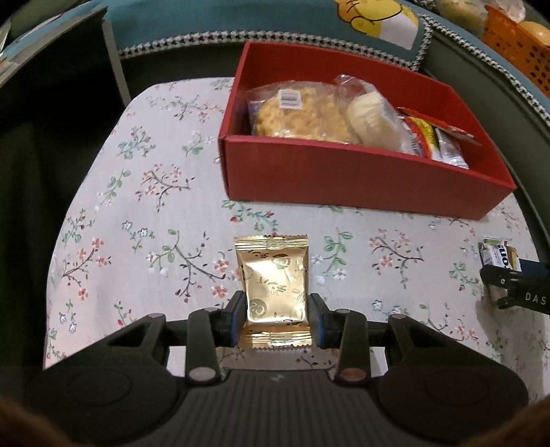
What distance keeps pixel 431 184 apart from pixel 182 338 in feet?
0.670

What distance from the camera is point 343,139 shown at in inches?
6.99

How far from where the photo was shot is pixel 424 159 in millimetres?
159

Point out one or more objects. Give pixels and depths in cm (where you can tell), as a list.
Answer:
- orange basket [516,45]
- pale round bun [370,115]: 16.8 cm
- tabletop [144,192]: 20.4 cm
- red box [357,179]: 17.9 cm
- gold packet [272,279]: 15.7 cm

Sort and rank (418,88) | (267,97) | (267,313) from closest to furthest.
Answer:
(267,313), (267,97), (418,88)

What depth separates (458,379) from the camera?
0.155 feet

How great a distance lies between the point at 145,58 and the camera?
365 millimetres

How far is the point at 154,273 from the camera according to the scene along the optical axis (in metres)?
0.175

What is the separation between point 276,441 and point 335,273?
157 mm

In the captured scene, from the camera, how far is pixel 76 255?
0.168m

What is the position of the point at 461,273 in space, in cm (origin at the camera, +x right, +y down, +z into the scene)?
(17.6, 3.3, 19.8)

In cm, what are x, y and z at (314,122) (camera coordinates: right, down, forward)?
(2.8, -8.7, 17.8)

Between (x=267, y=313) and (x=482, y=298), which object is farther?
(x=482, y=298)

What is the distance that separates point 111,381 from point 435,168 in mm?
216

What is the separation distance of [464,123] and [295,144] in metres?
0.254

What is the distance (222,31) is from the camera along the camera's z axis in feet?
1.157

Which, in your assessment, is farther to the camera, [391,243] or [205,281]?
[391,243]

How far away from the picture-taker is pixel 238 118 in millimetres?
182
